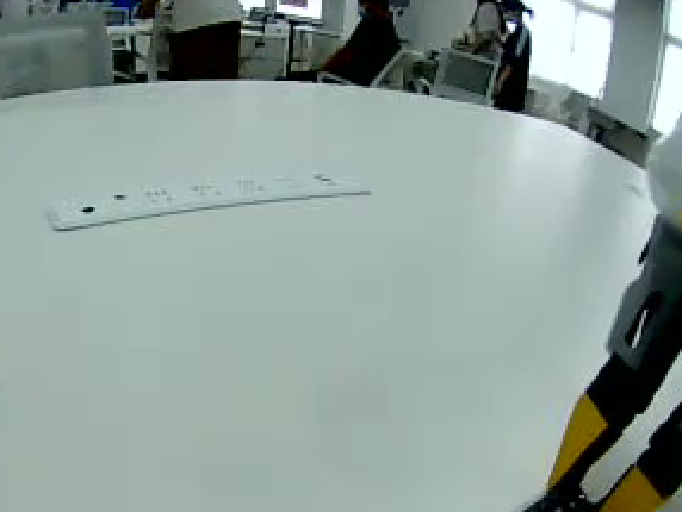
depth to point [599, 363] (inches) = 12.9
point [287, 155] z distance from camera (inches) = 22.0
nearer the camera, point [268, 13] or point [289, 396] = point [289, 396]
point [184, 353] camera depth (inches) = 9.2
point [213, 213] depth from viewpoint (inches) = 15.2
